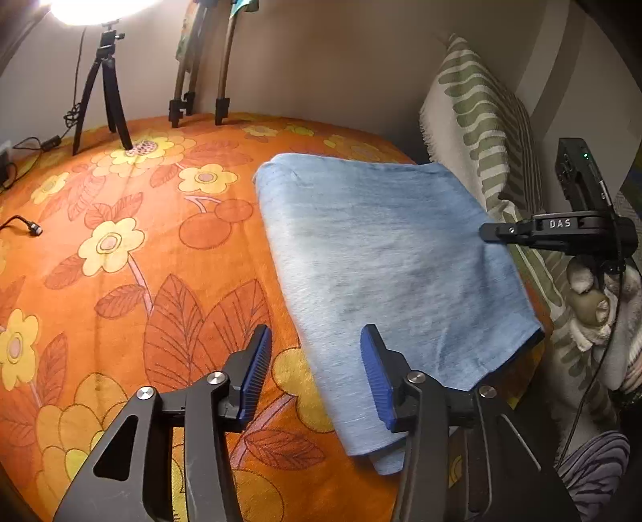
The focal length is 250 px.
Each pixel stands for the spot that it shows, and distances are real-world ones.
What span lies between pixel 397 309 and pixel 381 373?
0.265 ft

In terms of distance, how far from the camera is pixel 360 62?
40.8cm

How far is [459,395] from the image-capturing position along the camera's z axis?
6.7 centimetres

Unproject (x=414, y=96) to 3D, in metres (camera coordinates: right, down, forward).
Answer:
(0.260, -0.450, 0.518)

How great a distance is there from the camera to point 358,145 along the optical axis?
43.9cm

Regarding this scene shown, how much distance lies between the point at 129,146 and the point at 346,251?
32.5 cm

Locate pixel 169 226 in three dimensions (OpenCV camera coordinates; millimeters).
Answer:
(-122, -30, 174)

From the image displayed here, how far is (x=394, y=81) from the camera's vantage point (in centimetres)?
46.7

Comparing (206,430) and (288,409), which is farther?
(288,409)

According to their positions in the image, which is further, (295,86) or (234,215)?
(295,86)

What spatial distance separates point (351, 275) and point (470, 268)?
123 millimetres

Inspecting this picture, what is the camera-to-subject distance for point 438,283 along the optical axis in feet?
0.581

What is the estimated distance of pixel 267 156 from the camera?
308mm

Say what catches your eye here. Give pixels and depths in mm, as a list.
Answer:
- orange bedspread (120, 249): 144 mm
- folded pants (385, 257): 179 mm

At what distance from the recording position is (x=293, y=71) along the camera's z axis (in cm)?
38.5

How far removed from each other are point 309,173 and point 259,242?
0.080 meters

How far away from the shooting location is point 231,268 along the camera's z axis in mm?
166

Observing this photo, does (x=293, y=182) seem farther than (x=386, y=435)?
Yes
